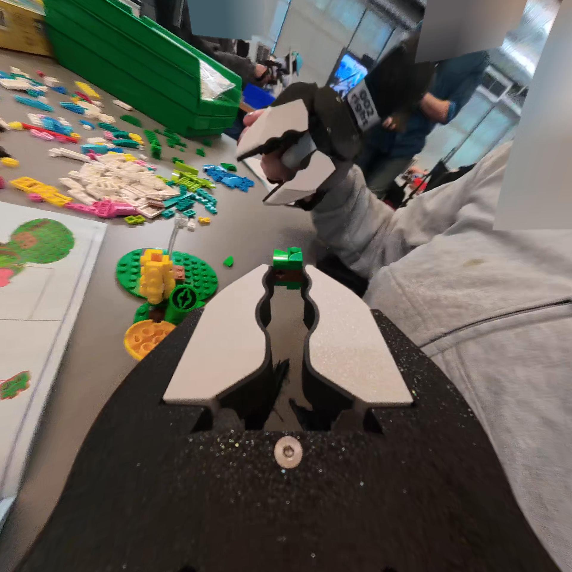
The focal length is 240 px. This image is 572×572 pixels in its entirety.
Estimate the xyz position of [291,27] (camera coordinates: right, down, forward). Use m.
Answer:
(0.110, -5.143, 4.770)

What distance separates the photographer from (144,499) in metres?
0.043

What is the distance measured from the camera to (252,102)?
1583 millimetres

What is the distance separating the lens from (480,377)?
0.140 meters

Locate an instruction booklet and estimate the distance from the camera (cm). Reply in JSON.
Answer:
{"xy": [37, 278], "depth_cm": 15.8}

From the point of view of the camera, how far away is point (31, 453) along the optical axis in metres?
0.106

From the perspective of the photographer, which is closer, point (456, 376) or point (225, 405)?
point (225, 405)

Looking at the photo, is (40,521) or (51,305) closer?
(40,521)

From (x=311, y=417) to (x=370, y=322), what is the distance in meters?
0.122

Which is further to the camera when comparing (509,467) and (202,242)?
(202,242)

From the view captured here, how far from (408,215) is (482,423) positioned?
1.043ft

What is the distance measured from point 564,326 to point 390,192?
423.9 centimetres

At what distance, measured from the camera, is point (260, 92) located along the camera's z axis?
1531 mm

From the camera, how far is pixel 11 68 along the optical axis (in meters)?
0.349

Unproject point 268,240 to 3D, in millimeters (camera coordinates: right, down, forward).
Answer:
(-24, -64, 342)

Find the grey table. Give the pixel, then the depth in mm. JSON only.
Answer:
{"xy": [253, 235], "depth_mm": 332}

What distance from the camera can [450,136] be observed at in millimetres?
4892

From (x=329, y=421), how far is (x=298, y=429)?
23 millimetres

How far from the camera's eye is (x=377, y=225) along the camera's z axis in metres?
0.381
